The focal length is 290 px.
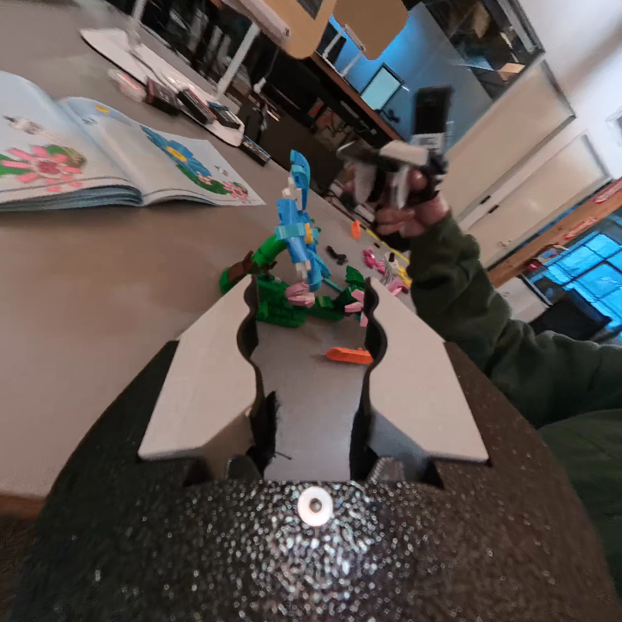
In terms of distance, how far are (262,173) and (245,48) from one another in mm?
205

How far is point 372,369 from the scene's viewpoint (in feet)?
0.27

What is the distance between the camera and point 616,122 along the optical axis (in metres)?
3.57

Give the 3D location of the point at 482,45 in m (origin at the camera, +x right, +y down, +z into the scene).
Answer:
(1.888, -2.911, 3.093)

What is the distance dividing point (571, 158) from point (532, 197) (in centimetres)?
59.7

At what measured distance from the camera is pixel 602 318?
1718 millimetres

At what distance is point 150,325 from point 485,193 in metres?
5.17

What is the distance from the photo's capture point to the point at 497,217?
451.1 centimetres

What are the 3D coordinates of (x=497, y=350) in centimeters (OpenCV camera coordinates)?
(26.6, 5.6, 40.5)

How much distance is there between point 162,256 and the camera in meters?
0.23

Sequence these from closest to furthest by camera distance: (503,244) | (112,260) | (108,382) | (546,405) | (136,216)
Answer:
(108,382)
(112,260)
(136,216)
(546,405)
(503,244)

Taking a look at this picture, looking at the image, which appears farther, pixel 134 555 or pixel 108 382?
pixel 108 382

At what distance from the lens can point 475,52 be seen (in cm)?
313.2

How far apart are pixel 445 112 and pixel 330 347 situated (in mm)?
314

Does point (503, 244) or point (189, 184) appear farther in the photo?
point (503, 244)

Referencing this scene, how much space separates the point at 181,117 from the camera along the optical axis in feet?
1.35

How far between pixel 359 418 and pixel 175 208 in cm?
26.3

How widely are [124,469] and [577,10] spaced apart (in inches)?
198.44

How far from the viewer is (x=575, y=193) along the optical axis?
14.058 feet

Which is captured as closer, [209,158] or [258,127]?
[209,158]

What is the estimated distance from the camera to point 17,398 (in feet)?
0.42

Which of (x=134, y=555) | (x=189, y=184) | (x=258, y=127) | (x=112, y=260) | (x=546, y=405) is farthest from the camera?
(x=258, y=127)

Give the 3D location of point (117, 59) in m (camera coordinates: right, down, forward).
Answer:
(-0.266, -0.347, 0.392)
